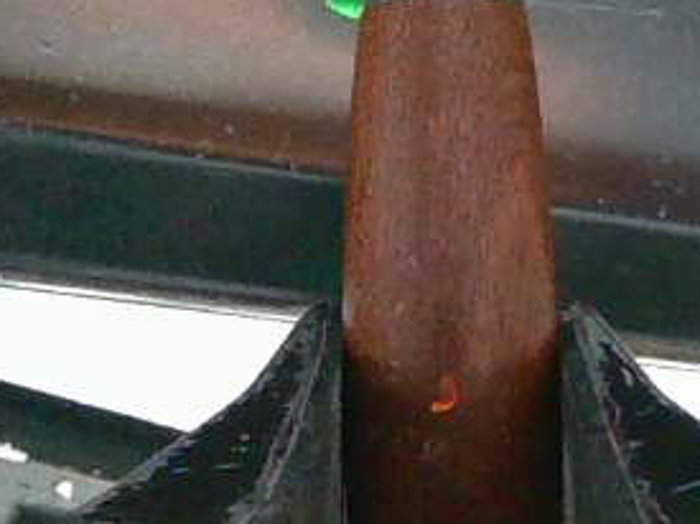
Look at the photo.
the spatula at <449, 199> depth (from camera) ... 12.3cm
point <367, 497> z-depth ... 12.2cm
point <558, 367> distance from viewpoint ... 12.4cm
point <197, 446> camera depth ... 10.1cm
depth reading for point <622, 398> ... 10.6cm
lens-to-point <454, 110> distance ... 12.5cm
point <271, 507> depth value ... 8.5cm
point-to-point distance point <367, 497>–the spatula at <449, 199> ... 3.4cm
